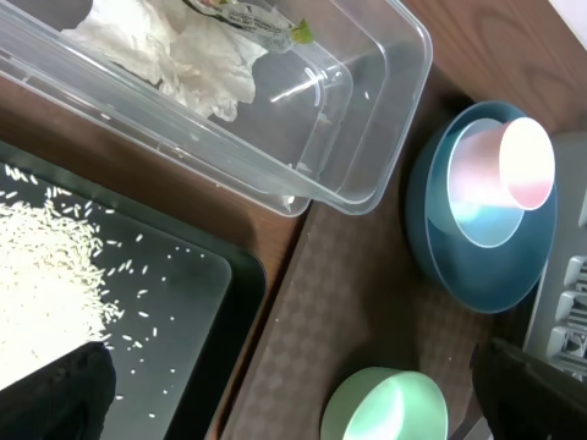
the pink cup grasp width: 8.8 centimetres
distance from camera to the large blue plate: 41.3 centimetres
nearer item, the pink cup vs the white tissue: the white tissue
